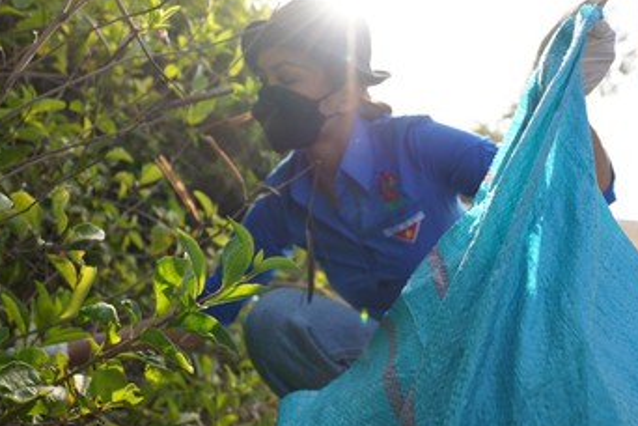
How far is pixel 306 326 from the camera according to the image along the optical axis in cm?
166

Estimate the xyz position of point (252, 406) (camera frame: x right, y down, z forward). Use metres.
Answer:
(-0.16, 0.47, 2.06)

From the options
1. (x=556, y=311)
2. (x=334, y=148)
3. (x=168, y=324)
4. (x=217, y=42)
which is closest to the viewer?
(x=556, y=311)

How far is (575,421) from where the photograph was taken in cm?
70

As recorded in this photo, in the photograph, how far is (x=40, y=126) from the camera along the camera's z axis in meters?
1.25

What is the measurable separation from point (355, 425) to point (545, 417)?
0.28 m

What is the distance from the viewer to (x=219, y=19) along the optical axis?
243 cm

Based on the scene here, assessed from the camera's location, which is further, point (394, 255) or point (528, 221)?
point (394, 255)

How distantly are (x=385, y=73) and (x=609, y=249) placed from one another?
94 cm

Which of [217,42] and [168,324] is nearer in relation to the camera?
[168,324]

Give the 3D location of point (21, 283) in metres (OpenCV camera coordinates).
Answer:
(-0.54, 0.13, 1.55)

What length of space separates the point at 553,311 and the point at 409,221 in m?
0.90

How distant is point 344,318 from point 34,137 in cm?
74

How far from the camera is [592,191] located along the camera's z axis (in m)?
0.90

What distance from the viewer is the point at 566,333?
29.9 inches

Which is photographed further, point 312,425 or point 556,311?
point 312,425

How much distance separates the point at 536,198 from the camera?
2.98ft

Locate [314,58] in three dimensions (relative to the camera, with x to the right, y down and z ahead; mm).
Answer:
(-7, -303, 1612)

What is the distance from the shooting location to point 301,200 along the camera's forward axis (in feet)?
5.92

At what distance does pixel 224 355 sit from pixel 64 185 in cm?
94

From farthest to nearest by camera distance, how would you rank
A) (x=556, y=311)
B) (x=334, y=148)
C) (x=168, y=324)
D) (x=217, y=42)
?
(x=334, y=148) > (x=217, y=42) > (x=168, y=324) > (x=556, y=311)

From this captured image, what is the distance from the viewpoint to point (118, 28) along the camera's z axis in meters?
1.46

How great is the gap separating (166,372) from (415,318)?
0.34 m
